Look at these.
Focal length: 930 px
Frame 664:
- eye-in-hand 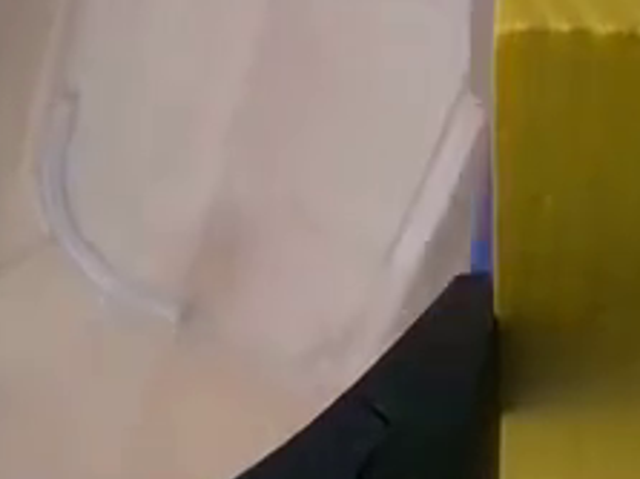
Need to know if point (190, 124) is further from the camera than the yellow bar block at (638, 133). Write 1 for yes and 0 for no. 1
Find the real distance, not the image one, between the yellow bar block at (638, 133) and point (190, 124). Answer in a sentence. They're about 14 cm apart.
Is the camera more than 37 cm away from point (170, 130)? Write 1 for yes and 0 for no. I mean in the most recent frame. 0
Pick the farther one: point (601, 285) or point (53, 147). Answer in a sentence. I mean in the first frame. Point (53, 147) lies farther out.
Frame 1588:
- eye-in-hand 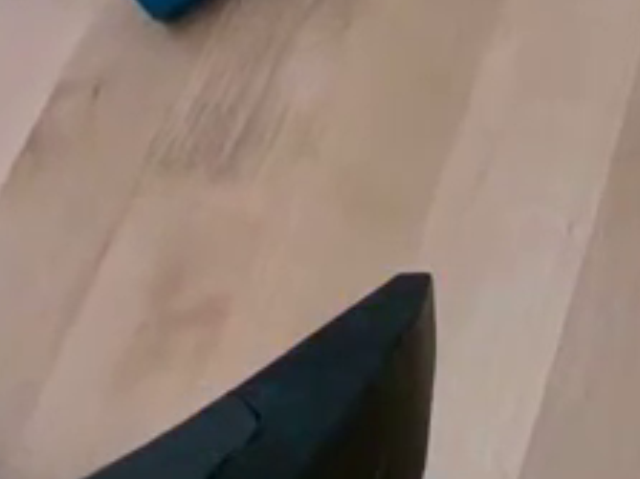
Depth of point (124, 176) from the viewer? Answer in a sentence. It's 31 cm away.
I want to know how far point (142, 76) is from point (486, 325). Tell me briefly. Looks like 15 cm.
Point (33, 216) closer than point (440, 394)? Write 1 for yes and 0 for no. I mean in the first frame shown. 0
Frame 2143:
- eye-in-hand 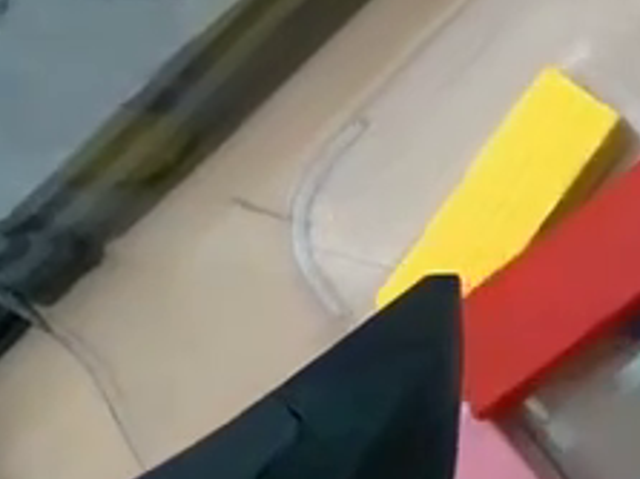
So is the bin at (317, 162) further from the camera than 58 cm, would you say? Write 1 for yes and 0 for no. 0
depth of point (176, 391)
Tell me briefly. Roughly 28 cm from the viewpoint.
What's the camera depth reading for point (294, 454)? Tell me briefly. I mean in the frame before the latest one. Maybe 7 cm.
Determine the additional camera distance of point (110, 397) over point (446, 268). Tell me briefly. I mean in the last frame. Around 7 cm deeper.
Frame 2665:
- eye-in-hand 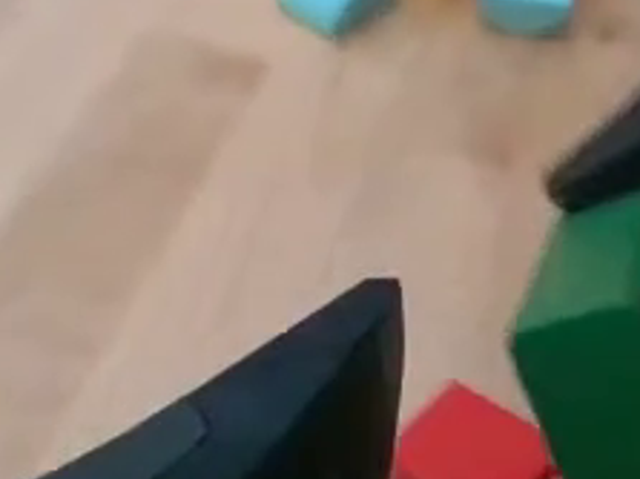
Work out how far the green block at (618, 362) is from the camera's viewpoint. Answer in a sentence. It's roughly 9 cm from the lens.
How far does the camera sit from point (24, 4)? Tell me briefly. 36 cm or so.
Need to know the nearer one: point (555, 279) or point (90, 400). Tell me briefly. Point (555, 279), it seems.
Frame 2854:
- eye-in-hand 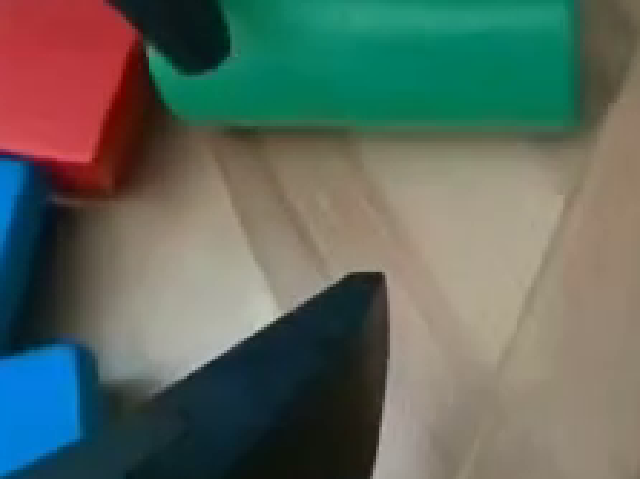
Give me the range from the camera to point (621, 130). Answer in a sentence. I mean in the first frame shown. Point (621, 130) sits about 7 cm away.
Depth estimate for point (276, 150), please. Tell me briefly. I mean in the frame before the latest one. About 31 cm from the camera.
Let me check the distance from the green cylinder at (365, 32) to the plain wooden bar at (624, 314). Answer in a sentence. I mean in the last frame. It comes to 5 cm.
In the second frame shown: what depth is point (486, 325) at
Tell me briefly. Approximately 25 cm.
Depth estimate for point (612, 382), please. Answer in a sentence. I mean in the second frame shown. That's 23 cm.
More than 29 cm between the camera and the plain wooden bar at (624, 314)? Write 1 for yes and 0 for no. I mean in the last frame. 0
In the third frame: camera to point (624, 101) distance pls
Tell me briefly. Depth: 22 cm.
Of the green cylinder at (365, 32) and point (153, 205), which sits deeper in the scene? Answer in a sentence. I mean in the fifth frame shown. Point (153, 205) is the more distant one.
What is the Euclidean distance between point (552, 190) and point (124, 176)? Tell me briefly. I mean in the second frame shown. 13 cm or so.
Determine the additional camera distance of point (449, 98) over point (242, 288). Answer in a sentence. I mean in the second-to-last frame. Point (449, 98) sits 5 cm further back.
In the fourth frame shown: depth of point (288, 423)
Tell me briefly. Close to 7 cm.
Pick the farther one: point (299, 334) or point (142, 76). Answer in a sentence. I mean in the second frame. Point (142, 76) is more distant.
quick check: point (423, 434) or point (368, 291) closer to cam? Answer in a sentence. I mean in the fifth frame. Point (368, 291) is closest.
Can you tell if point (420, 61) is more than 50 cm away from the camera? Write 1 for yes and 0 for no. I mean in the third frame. 0
